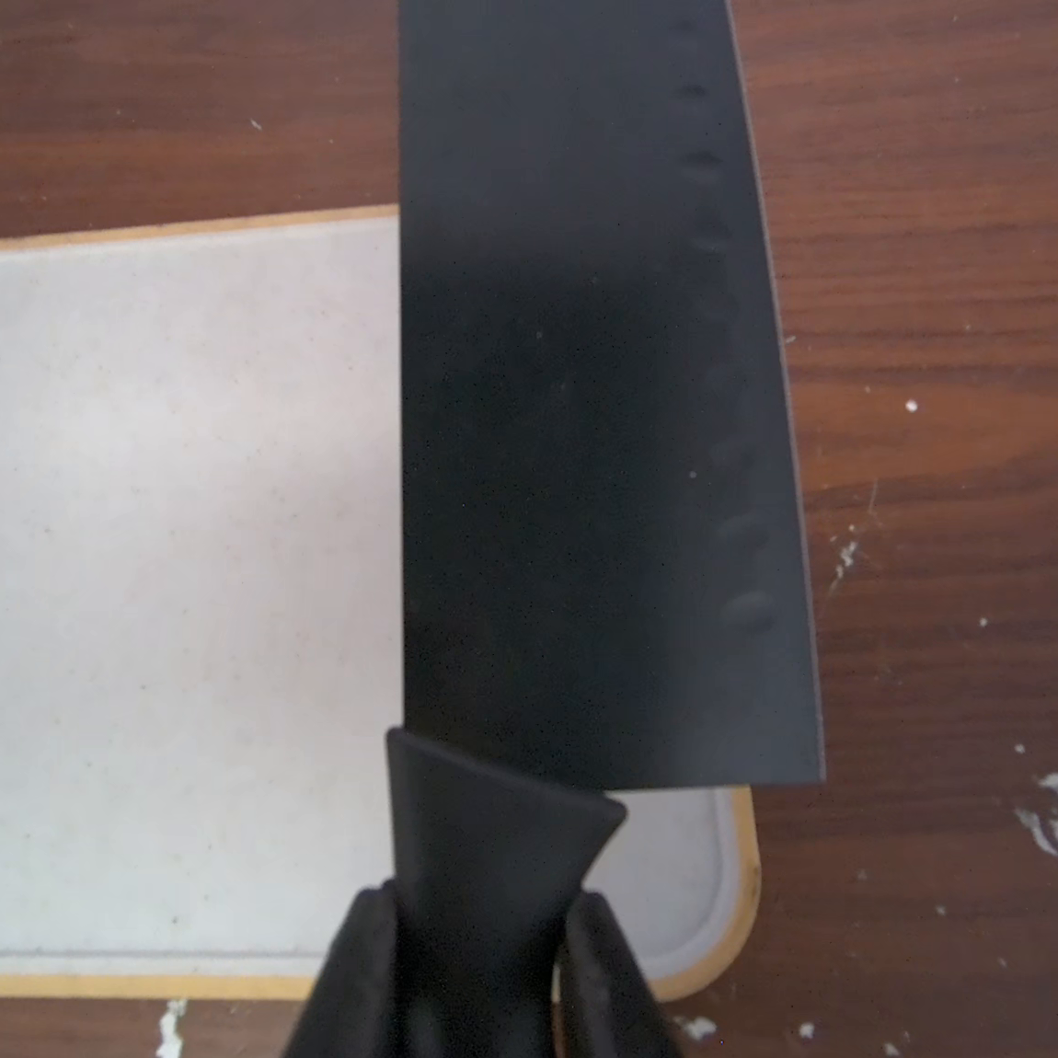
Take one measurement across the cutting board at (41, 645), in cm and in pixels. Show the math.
Real size ≈ 21.4 cm
Edges: (39, 995), (45, 238)
Apparent size = √((45 − 39)² + (995 − 238)²) = 757 px
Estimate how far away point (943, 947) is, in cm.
13.5
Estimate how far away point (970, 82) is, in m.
0.204
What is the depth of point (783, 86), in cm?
21.0
